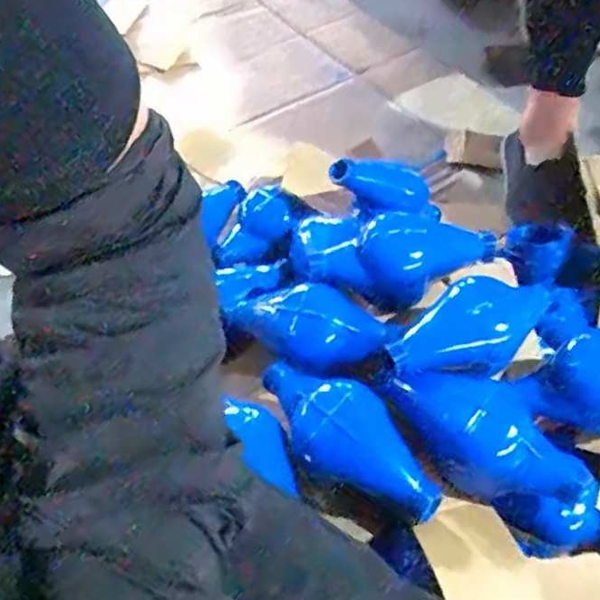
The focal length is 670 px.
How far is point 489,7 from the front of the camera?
1268 millimetres

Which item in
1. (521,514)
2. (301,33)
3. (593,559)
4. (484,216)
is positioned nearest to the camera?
(593,559)

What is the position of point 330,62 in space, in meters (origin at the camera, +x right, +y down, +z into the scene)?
(0.053, -0.412, 1.144)

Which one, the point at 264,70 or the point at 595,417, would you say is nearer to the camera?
the point at 595,417

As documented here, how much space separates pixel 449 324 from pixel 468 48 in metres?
0.96

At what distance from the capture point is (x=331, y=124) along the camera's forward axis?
107.9 cm

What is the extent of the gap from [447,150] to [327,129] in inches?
8.00

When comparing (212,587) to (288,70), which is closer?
(212,587)

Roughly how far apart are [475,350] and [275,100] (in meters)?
0.77

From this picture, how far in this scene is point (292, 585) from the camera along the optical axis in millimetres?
302

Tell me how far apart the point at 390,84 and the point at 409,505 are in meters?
0.76

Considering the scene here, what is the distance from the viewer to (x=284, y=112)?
1.11 m

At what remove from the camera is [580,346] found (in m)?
0.62

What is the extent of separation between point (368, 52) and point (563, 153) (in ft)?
1.43

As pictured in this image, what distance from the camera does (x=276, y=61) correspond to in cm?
123.5

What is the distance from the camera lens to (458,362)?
0.60 meters

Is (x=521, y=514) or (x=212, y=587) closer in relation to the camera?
(x=212, y=587)

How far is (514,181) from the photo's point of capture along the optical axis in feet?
3.14

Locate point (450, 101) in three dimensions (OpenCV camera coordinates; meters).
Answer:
(0.250, -0.332, 1.091)

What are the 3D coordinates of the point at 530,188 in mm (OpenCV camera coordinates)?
(329, -158, 934)

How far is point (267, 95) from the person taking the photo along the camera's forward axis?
123.8 cm

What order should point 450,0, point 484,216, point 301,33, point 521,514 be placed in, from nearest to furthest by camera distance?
point 521,514 → point 484,216 → point 301,33 → point 450,0

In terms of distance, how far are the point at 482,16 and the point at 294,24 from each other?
39.1 cm
